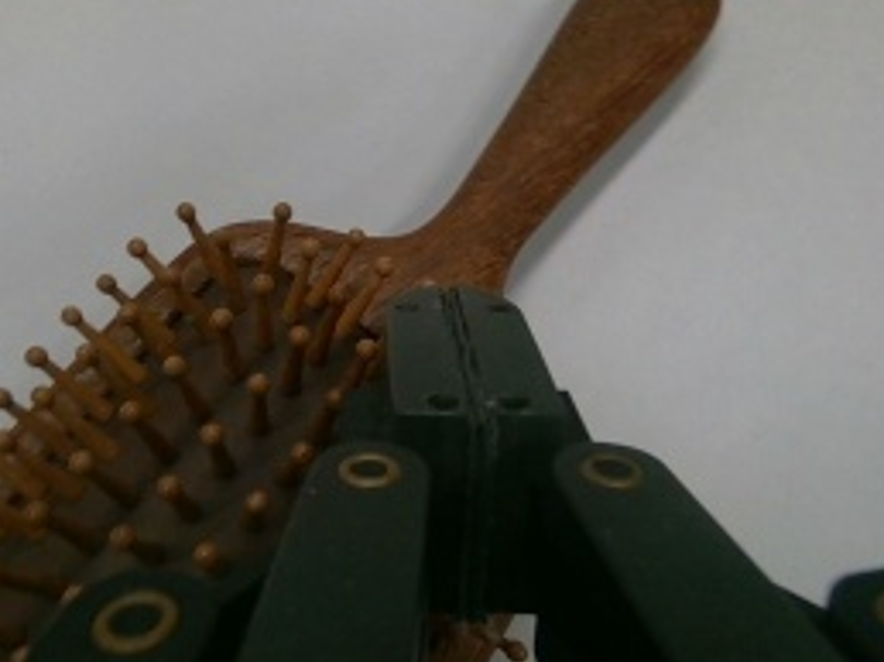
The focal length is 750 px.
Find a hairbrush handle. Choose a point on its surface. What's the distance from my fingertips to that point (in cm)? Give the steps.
Where the fingertips would meet: pixel (435, 358), depth ≈ 11.4 cm
Hairbrush handle: pixel (635, 29), depth ≈ 16.5 cm
Forward = object depth - fingertip depth = 16.5 - 11.4 = 5.1 cm
Right of the fingertips ≈ 4.9 cm
Down from the fingertips ≈ -7.0 cm
Total distance = √(forward² + right² + down²) = √(5.1² + 4.9² + (-7.0)²) = 10.0 cm
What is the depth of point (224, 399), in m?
0.118
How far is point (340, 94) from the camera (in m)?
0.179
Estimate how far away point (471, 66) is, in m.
0.182
